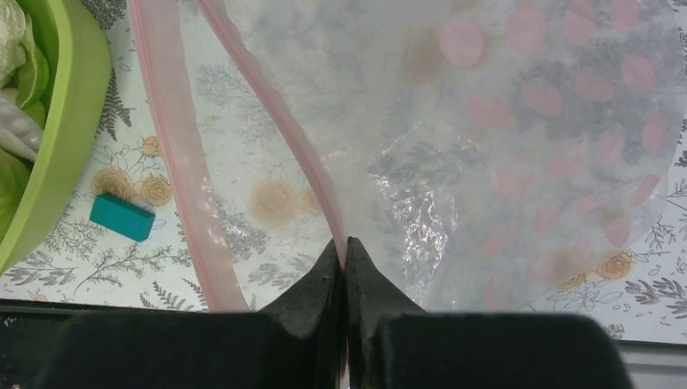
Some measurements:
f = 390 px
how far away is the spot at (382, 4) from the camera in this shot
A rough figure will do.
About 30 cm from the camera.
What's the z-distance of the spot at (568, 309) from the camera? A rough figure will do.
It's roughly 33 cm from the lens.
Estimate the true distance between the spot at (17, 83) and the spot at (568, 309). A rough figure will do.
That's roughly 50 cm.
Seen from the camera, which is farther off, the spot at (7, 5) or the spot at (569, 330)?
the spot at (7, 5)
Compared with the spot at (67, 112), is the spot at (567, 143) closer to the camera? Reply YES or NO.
NO
